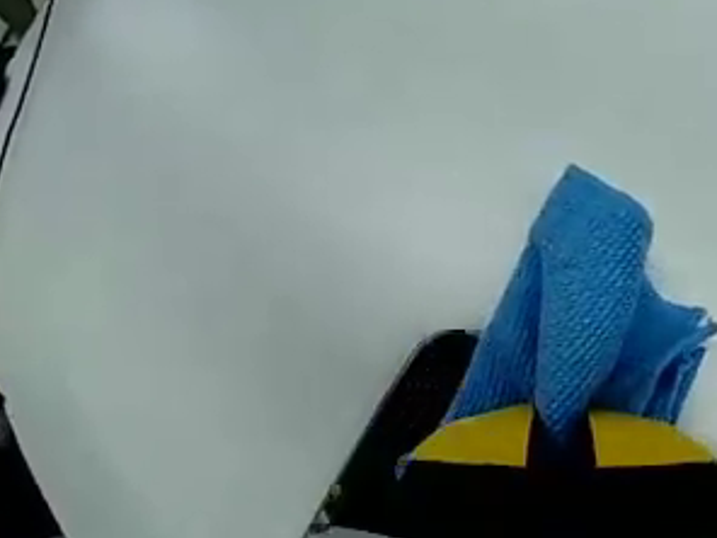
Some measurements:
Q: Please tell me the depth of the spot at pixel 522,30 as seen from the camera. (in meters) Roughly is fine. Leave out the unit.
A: 0.16
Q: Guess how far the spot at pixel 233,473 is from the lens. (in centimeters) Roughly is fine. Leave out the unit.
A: 18
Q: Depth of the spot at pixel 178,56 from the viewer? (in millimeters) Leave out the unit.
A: 258
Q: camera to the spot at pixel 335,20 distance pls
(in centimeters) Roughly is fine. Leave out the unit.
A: 21
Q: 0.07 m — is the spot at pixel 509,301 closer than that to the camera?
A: No
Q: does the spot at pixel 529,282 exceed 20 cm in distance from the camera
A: No
